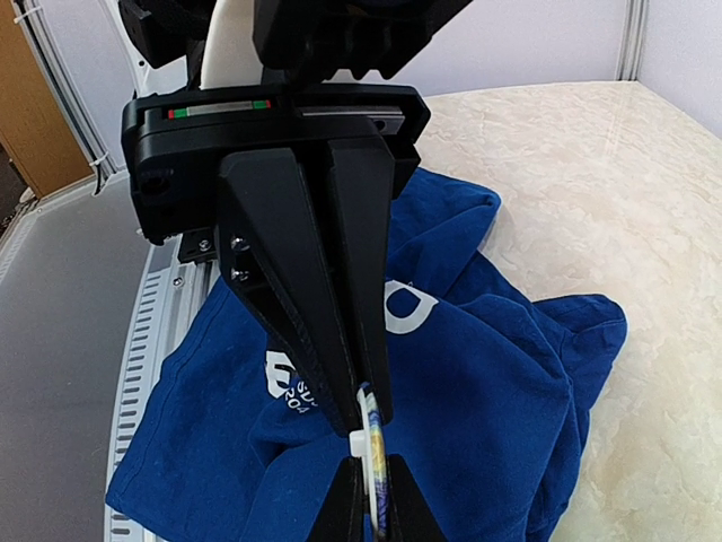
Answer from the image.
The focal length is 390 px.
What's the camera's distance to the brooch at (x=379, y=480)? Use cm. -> Maybe 7.8 cm.
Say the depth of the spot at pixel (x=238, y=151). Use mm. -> The depth is 89 mm.
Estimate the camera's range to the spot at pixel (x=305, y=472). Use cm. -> Around 15.7 cm.
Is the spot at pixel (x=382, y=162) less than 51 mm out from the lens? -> no
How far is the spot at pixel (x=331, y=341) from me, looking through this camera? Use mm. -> 91 mm, roughly.
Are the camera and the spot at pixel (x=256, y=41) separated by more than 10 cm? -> no
